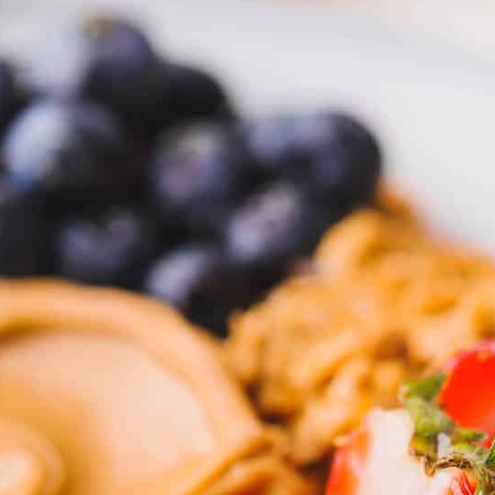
The scene depth at the blueberry cluster at (106, 170) is 0.329 meters.
Measured in 3D, the distance from the blueberry cluster at (106, 170) to the spot at pixel (142, 358) is 0.031 meters.
The blueberry at (320, 156) sits 0.329 meters from the camera.
The creamy peanut butter swirl has a depth from the camera of 0.299 meters.
As the crow flies, the blueberry at (320, 156) to the creamy peanut butter swirl at (66, 452) is 0.056 meters.
The distance between the camera and the spot at pixel (195, 103) comes out to 0.341 meters.
The camera sees the spot at pixel (354, 361) at a depth of 0.300 meters.
Along the camera's viewing axis, the spot at pixel (142, 358) is 0.311 meters out.
